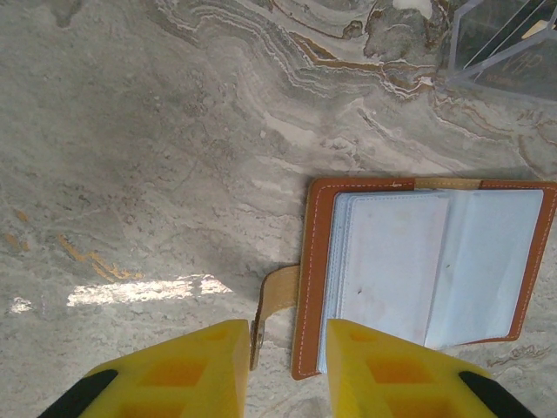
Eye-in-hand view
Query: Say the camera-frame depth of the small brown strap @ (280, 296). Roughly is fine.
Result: 16 centimetres
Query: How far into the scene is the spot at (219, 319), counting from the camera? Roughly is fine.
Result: 15 centimetres
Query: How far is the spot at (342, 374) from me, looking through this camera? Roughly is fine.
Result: 7 centimetres
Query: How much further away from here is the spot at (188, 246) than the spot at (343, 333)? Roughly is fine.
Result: 6 centimetres
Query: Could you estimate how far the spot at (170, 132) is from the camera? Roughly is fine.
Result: 12 centimetres
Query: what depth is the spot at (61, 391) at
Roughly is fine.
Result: 13 centimetres
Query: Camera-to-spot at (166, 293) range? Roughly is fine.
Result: 14 centimetres
